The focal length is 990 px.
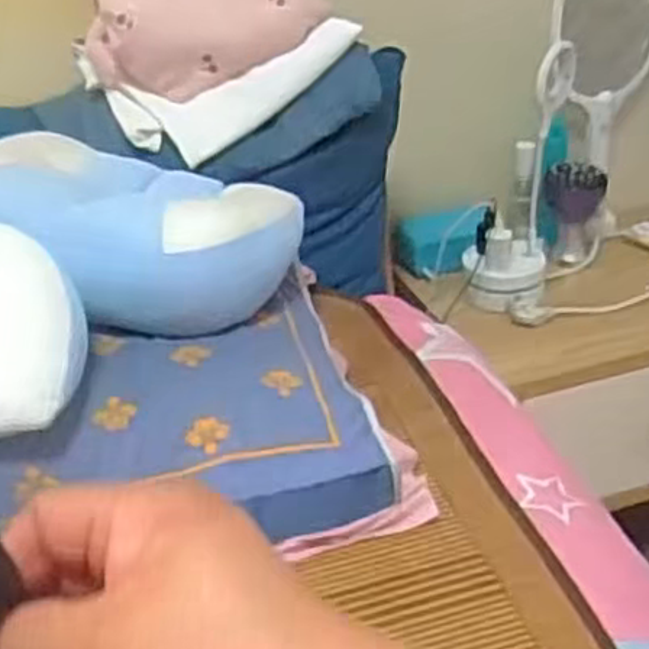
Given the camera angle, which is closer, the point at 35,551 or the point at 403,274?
the point at 35,551

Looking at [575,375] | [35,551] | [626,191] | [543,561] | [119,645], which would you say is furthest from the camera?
[626,191]

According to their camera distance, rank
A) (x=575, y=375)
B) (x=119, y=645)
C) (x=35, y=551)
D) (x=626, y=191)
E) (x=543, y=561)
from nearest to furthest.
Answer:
(x=119, y=645) < (x=35, y=551) < (x=543, y=561) < (x=575, y=375) < (x=626, y=191)

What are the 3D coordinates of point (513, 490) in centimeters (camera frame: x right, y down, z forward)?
(15.9, 13.9, 83.5)

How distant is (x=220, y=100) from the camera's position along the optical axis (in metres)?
1.050

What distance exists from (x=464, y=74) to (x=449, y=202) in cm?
19.0

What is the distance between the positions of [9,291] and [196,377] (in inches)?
6.52

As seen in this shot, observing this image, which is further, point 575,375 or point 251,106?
point 575,375

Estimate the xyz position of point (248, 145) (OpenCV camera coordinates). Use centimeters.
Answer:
(-8.1, -19.0, 104.8)

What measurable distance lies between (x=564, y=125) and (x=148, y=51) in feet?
2.037

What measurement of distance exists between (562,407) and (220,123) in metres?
0.551

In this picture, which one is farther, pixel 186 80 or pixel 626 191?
pixel 626 191

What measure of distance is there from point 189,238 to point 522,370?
1.843ft

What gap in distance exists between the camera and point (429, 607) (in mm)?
745

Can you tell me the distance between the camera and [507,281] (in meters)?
1.263

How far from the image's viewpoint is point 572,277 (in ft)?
4.467

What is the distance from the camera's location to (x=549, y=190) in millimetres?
1341

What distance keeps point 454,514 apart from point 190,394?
9.41 inches

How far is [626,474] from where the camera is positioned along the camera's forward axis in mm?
1259

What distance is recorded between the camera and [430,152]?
148.4 cm

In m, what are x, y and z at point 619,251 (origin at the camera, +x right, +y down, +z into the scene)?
(0.409, -0.101, 1.377)

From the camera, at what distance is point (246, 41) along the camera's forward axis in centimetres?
103.0

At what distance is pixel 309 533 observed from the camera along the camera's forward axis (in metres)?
0.777
